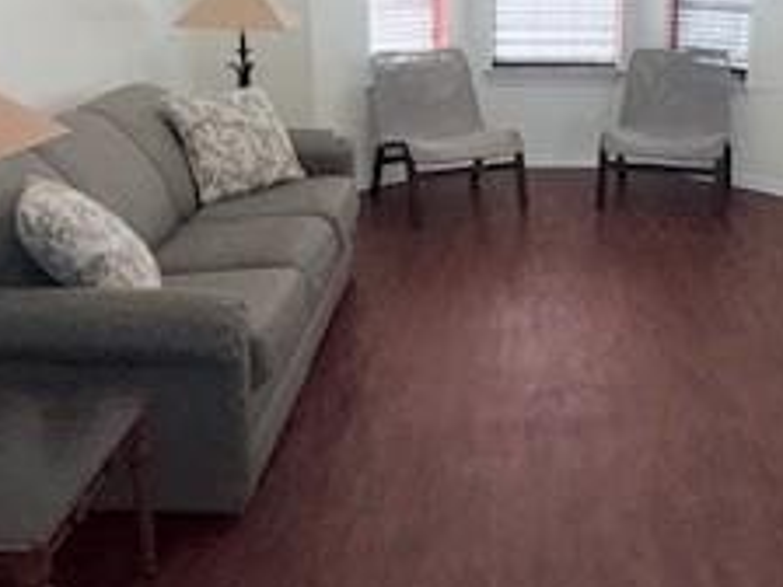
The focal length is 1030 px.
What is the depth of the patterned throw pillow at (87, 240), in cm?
257.8
